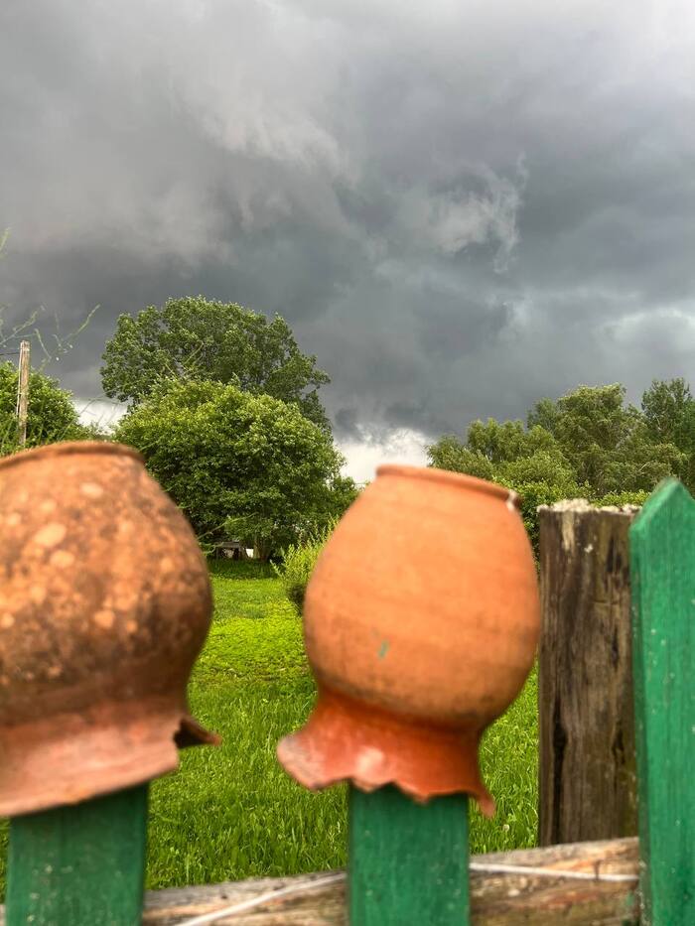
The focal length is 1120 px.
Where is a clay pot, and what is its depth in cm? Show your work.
Position in the image: (415, 635)
Edge pixels: (373, 787), (457, 474)
Apparent span = √((457 − 373)² + (787 − 474)²) = 324 px
Actual span ≈ 22.7 cm
Distance = focal length × actual span / apparent span = 1120 × 22.7 / 324 = 78.5 cm
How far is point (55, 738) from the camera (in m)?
0.76
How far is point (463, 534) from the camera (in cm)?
79.0
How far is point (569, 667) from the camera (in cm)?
101.4
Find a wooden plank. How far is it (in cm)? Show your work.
Position in the image: (586, 676)
Edge pixels: (580, 500), (586, 837)
Apparent span = √((586 − 580)² + (837 − 500)²) = 337 px
Actual span ≈ 30.1 cm
Distance = focal length × actual span / apparent span = 1120 × 30.1 / 337 = 100.0 cm
